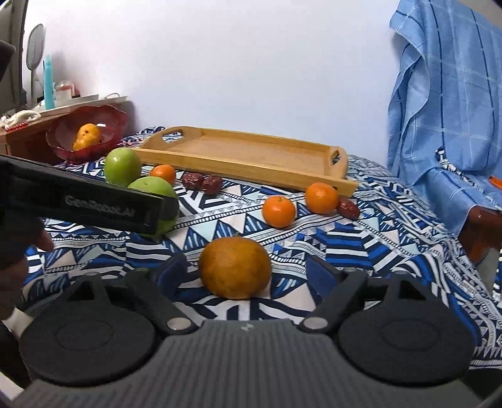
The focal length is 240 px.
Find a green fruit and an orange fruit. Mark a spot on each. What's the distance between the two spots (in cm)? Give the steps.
Green fruit: at (122, 163), depth ≈ 27.5 cm
Orange fruit: at (278, 211), depth ≈ 23.1 cm
Offset in the image plane ≈ 20.3 cm
Depth offset = 27.5 − 23.1 = 4.4 cm
Total distance = √(offset in the image plane² + depth offset²) = √(20.3² + 4.4²) = 20.8 cm
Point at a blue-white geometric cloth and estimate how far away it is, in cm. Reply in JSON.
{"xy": [396, 234], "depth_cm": 24.3}
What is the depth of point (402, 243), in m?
0.230
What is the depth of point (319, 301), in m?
0.147
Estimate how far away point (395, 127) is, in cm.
61.1
